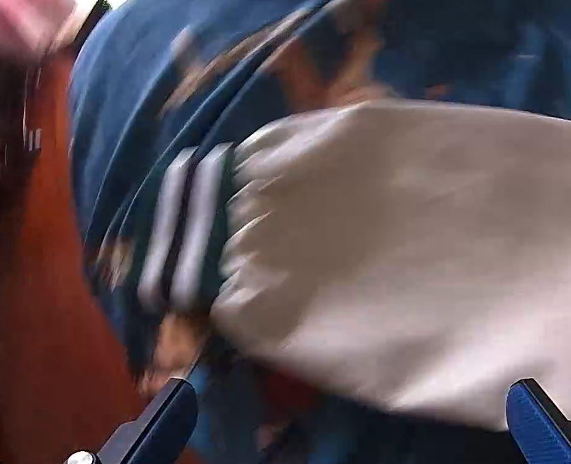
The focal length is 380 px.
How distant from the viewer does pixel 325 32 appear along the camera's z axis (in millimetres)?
228

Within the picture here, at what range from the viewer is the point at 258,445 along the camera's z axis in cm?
18.2

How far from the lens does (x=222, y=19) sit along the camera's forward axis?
255 millimetres

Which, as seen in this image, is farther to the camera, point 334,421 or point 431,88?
point 431,88

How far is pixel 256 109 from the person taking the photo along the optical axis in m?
0.223

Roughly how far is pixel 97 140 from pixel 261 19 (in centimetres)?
15.8

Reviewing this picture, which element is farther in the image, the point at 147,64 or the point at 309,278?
the point at 147,64

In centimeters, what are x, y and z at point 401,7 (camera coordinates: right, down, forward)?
(7.5, -16.5, 22.8)

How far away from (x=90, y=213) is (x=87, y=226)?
0.011m

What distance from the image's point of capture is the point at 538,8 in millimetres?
217

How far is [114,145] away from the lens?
0.261 metres

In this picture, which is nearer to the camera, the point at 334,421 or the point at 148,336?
the point at 334,421

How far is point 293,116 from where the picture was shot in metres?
0.220

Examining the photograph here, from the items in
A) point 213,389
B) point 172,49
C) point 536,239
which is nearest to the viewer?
point 536,239

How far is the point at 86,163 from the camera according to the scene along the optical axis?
0.935 feet

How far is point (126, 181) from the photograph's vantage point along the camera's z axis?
0.807 ft

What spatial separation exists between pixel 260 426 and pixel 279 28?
0.251m

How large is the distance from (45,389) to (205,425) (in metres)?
1.036

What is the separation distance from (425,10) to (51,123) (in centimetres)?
139.3

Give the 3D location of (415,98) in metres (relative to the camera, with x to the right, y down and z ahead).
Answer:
(0.076, -0.083, 0.209)

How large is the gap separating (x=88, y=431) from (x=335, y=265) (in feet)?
3.277

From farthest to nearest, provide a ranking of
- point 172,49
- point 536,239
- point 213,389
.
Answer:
point 172,49
point 213,389
point 536,239

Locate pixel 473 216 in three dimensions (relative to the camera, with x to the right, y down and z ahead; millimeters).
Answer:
(93, -10, 172)
